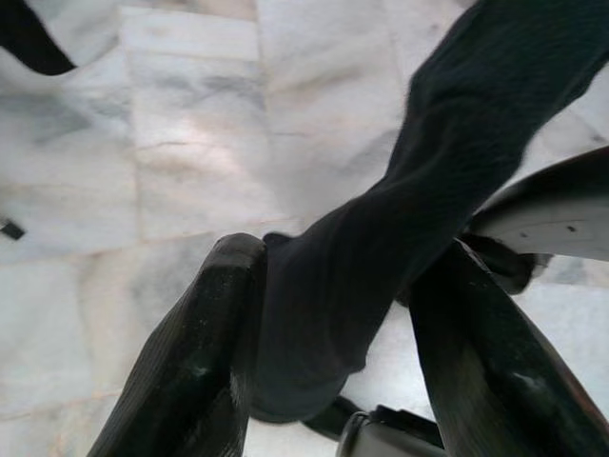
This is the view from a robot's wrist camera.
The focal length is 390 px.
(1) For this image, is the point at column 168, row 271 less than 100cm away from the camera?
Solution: yes
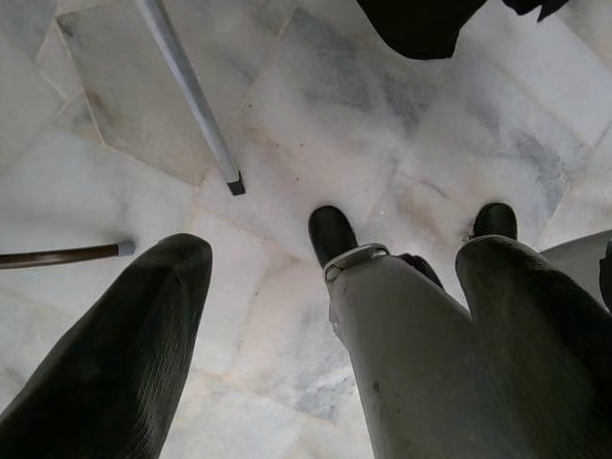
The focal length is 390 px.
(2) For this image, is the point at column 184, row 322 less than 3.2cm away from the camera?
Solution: no
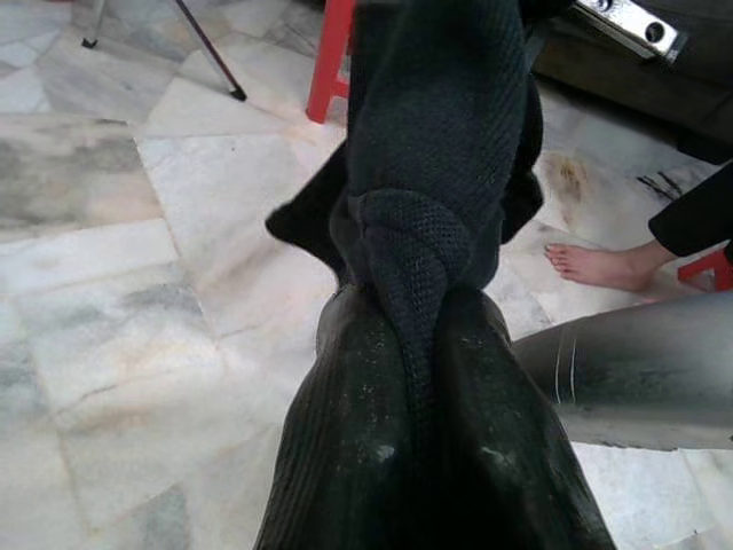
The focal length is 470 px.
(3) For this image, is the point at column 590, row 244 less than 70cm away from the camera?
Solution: no
